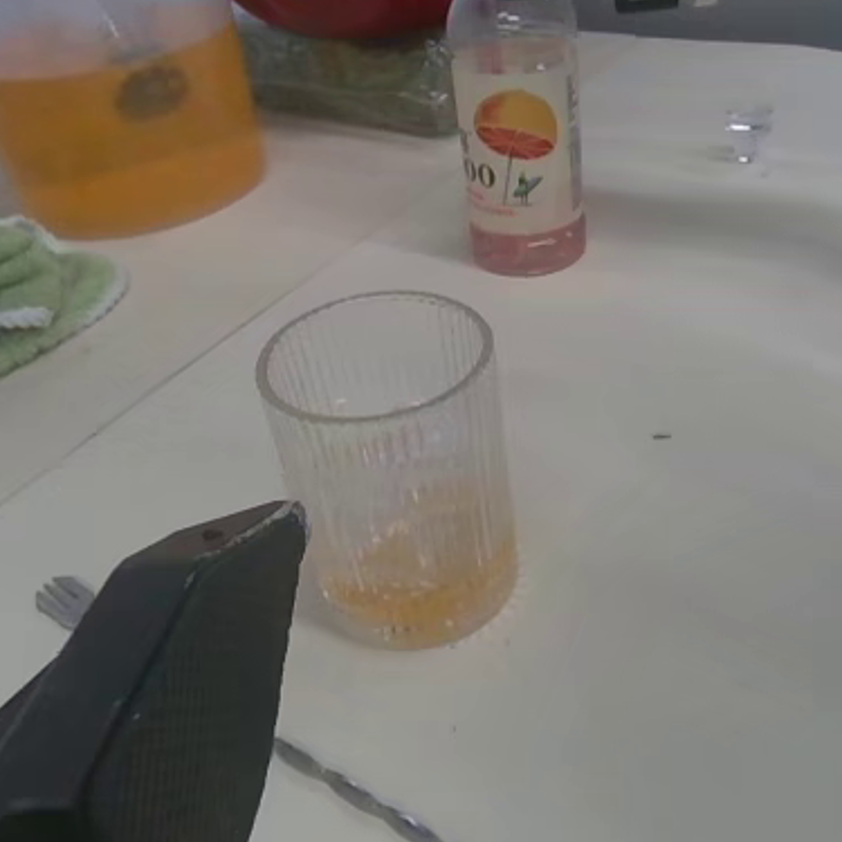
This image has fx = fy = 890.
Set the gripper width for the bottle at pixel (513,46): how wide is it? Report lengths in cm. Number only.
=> 5.6
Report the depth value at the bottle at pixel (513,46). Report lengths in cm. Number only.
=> 39.6
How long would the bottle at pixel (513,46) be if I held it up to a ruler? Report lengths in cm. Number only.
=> 12.7
